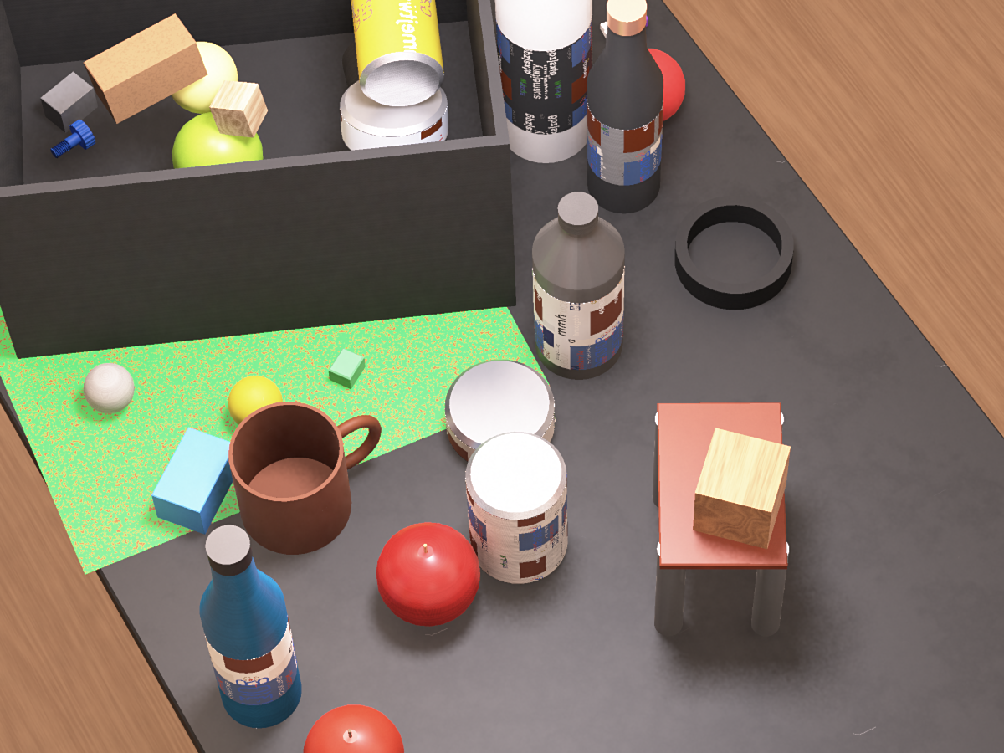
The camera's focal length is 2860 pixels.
Query: Is the block at pixel x=69, y=101 farther from the camera than the spot at pixel x=733, y=36, or is it the other way around?
Result: spot at pixel x=733, y=36
Query: How far does the ball at pixel x=252, y=396 lie from the point of view of this shot? (Unit: feet) Roughly is fine. Number only.
Result: 7
Query: Guess how far the spot at pixel x=472, y=270 is from the lens. (Unit: feet) Roughly is fine. Number only.
Result: 7
Query: How far away from the viewer does the spot at pixel x=1002, y=526 sit? (Unit: feet) Roughly is fine. Number only.
Result: 7
Query: Tell me how far into the scene the spot at pixel x=213, y=502 sits, measured from the camera. (Unit: feet) Roughly is fine. Number only.
Result: 7
